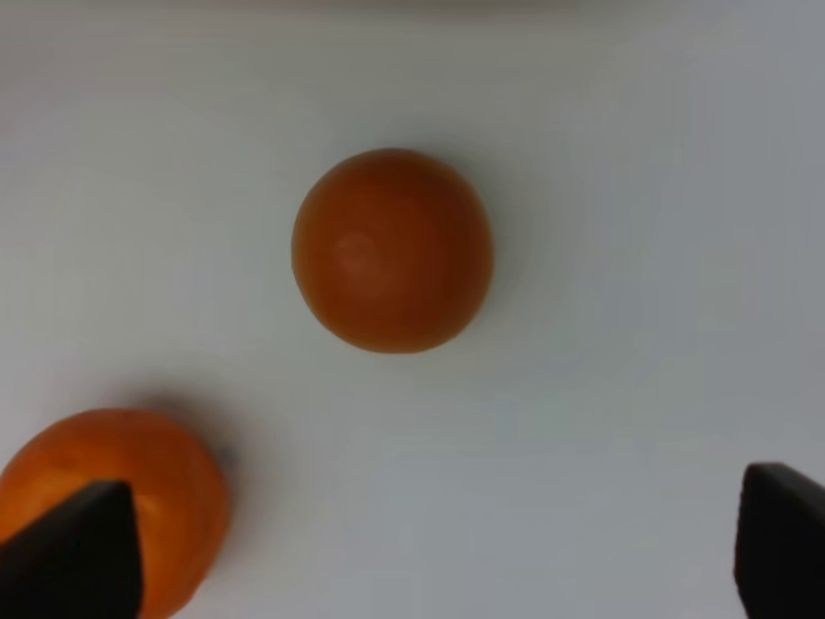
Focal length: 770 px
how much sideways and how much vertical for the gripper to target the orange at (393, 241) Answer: Left by 1 cm and up by 1 cm
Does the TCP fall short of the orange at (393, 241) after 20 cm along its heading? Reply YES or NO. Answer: NO
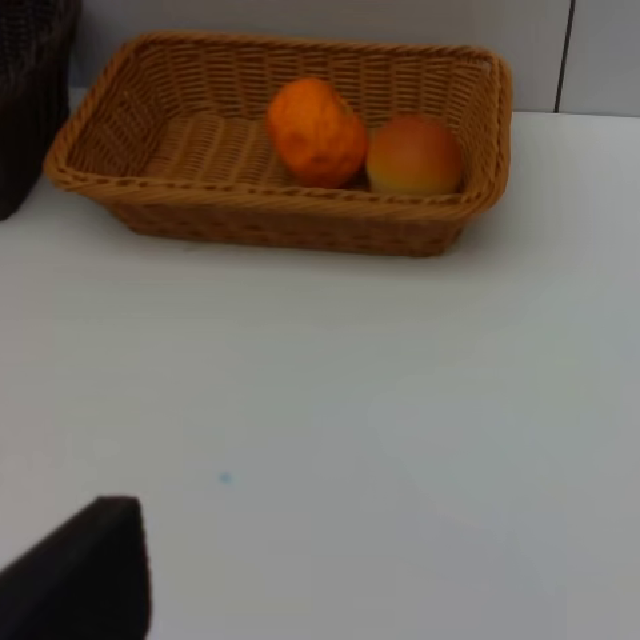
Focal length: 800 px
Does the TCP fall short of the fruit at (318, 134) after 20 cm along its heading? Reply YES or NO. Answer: YES
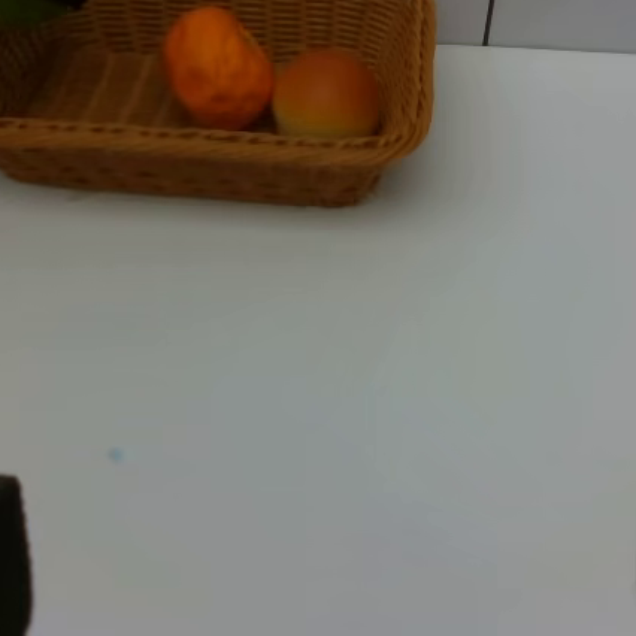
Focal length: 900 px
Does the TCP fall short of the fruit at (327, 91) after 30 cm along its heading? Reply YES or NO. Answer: YES
